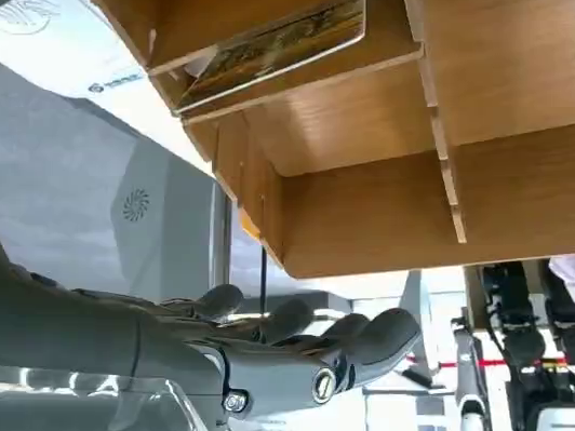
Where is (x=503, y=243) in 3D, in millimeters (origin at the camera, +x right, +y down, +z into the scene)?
(99, 13, 217)

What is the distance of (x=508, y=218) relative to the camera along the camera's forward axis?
0.219m

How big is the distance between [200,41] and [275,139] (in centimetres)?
9.3

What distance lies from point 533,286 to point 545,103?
1832 millimetres

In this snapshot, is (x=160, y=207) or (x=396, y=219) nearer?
(x=396, y=219)

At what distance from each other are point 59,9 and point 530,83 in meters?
0.215

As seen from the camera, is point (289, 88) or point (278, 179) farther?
point (278, 179)

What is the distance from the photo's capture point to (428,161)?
0.244 metres

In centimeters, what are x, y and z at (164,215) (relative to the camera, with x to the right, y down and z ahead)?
(-31.1, 0.0, 117.9)

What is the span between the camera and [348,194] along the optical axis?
25.7 cm

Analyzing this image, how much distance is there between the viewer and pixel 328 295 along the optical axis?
5.425 meters

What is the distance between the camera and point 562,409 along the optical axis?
152.0 cm

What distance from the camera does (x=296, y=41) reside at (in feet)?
0.441

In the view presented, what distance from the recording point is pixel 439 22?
192 mm

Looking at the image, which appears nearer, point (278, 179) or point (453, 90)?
point (453, 90)

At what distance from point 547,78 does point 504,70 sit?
0.019 m

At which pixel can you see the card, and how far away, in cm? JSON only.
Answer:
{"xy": [277, 48], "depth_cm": 13.7}

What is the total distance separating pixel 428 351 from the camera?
3.296 meters
